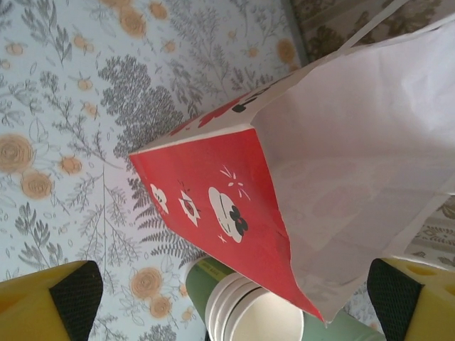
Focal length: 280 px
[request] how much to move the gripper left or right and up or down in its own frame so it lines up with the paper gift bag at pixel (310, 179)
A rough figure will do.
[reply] 4 inches right; 3 inches down.
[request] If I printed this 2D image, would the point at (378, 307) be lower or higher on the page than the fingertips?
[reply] Lower.
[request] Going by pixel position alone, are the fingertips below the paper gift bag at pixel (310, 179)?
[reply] Yes.
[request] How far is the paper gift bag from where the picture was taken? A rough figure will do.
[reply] About 13 inches.
